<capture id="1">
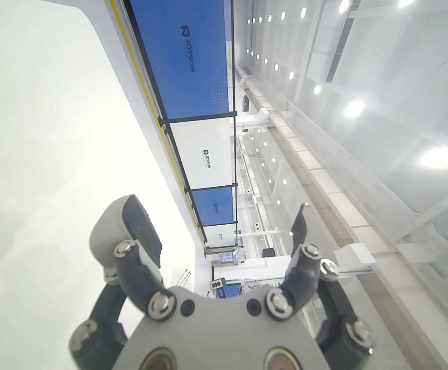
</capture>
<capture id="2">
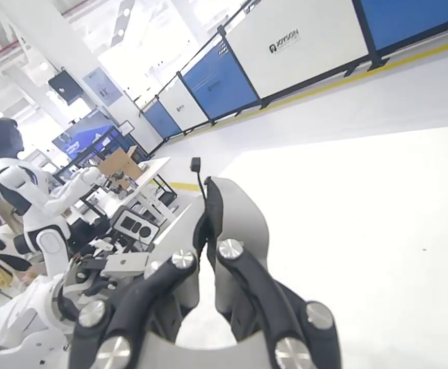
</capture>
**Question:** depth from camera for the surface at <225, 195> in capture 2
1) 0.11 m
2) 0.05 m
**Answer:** 1

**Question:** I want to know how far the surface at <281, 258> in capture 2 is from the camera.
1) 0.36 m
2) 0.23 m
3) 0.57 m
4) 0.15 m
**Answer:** 1

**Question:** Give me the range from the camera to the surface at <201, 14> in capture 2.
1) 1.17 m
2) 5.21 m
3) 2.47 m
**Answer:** 2

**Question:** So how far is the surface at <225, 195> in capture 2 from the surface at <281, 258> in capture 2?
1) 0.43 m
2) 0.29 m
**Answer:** 2

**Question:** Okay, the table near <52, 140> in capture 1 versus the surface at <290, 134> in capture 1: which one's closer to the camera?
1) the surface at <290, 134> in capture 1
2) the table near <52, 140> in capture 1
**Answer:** 2

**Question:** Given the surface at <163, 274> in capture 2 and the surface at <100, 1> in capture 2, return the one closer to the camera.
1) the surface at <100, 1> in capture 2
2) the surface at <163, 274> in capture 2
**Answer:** 2

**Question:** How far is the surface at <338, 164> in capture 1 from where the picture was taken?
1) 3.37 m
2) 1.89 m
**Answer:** 1

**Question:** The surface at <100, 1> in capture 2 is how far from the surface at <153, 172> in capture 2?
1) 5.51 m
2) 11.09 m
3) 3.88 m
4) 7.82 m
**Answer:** 1

